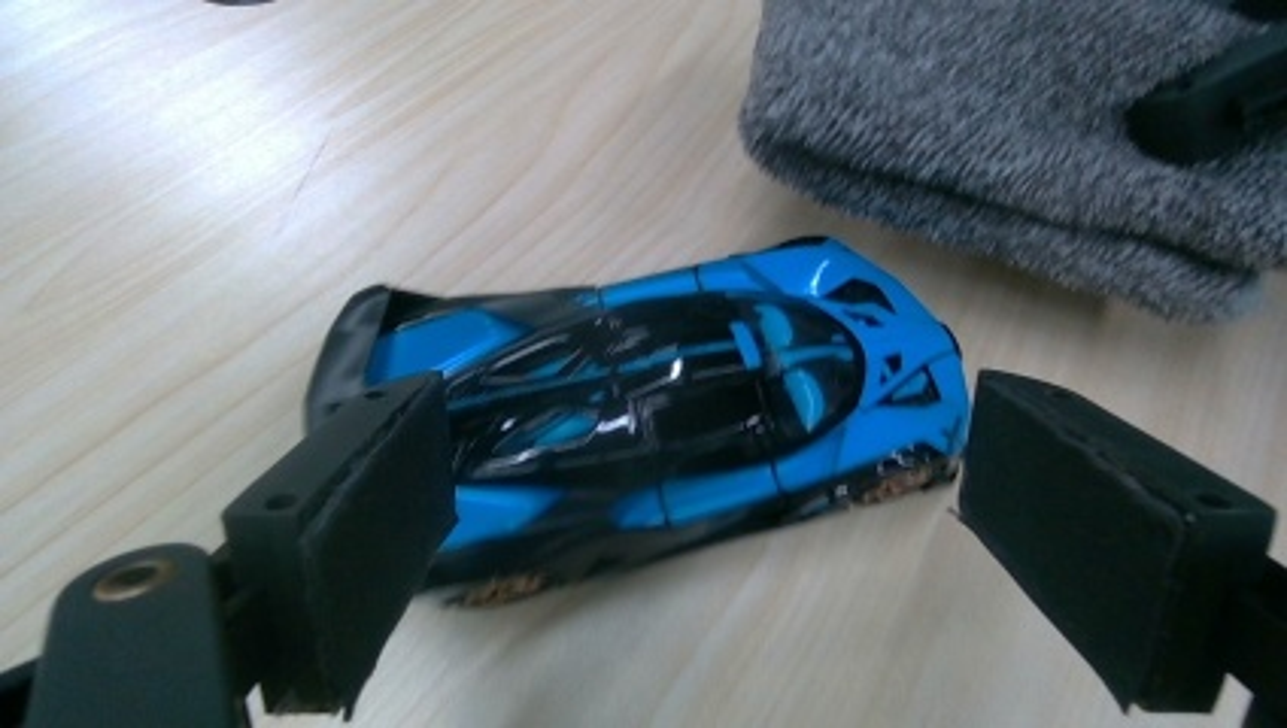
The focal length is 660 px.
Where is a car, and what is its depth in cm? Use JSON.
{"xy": [699, 401], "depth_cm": 13.9}
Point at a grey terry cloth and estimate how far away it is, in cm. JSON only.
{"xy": [936, 107], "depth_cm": 15.4}
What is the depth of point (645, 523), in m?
0.133
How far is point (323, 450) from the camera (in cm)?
7.7
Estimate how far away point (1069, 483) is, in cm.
6.6
